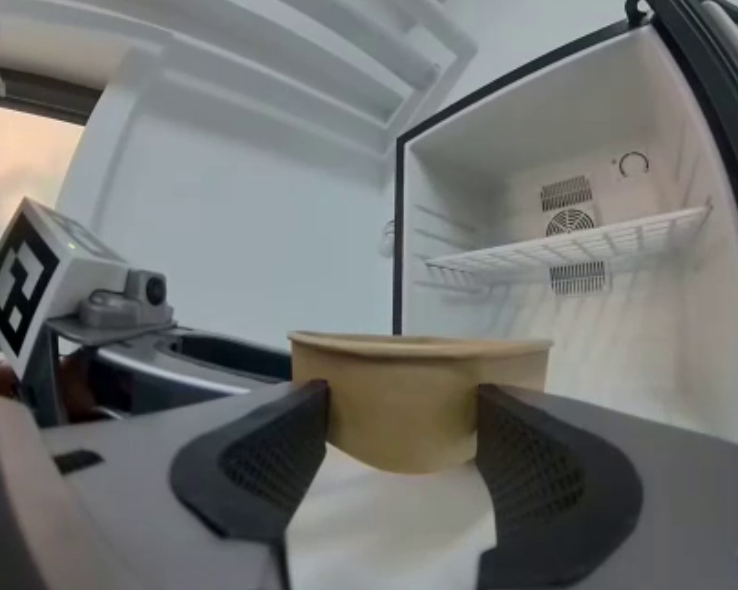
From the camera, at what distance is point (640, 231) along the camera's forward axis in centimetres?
19.7

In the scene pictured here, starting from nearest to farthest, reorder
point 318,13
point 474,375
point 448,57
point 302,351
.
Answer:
point 474,375 < point 302,351 < point 318,13 < point 448,57

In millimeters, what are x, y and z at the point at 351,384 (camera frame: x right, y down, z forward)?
(-6, 32, 99)

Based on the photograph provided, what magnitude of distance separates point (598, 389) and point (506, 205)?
1.191ft

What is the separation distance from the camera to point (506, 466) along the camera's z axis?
0.075m

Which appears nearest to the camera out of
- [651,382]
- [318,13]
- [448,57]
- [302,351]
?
[302,351]

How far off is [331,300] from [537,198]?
2.230ft

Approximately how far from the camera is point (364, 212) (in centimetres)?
100.9

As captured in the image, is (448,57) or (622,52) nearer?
(622,52)

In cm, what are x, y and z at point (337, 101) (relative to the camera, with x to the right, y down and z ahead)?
(-14.8, -76.1, 94.2)

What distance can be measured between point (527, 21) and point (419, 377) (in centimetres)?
106.5

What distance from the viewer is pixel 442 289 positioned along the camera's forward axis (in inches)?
16.94

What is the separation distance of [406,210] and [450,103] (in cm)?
68.9

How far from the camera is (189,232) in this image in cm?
67.8

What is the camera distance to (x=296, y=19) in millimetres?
728

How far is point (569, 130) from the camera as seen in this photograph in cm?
29.9

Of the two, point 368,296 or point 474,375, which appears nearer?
point 474,375

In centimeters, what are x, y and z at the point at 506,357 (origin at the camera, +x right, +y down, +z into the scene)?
(4.9, 2.4, 9.2)

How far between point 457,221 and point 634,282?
307mm

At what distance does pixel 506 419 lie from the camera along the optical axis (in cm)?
7.5

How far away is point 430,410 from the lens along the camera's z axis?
0.091 meters

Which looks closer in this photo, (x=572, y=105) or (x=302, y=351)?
(x=302, y=351)

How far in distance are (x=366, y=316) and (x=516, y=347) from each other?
0.899 m
